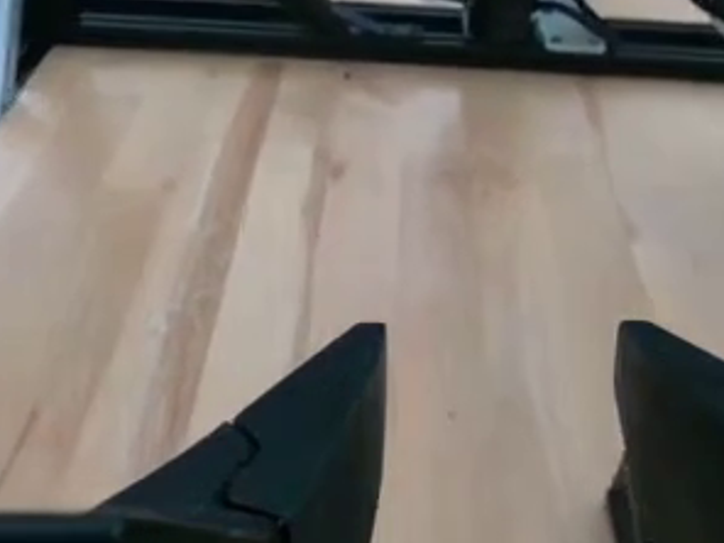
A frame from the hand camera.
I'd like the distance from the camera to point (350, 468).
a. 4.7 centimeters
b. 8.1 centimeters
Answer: b
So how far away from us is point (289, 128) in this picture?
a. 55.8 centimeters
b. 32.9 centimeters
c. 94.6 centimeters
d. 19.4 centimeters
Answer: a
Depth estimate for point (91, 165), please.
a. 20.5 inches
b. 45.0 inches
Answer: a
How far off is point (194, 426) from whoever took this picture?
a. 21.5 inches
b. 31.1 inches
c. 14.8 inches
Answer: c
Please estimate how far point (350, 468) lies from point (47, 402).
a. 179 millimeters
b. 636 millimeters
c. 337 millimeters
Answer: c
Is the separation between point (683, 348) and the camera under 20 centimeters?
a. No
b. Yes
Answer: b
